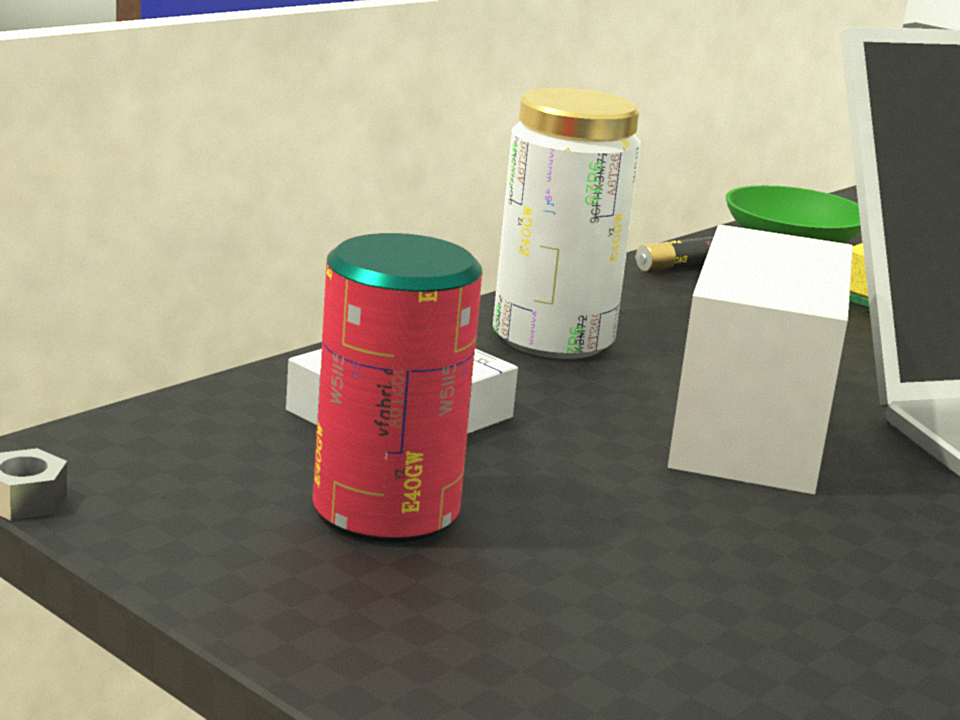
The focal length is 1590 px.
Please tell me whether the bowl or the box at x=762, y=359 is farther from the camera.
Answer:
The bowl is further.
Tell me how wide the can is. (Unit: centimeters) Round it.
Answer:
6 cm
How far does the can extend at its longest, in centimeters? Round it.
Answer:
Maybe 13 cm.
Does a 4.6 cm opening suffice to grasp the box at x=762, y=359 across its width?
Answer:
no
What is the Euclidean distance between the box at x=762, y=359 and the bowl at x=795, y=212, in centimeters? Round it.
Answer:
Approximately 47 cm.
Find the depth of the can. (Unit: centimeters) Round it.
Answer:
Roughly 66 cm.
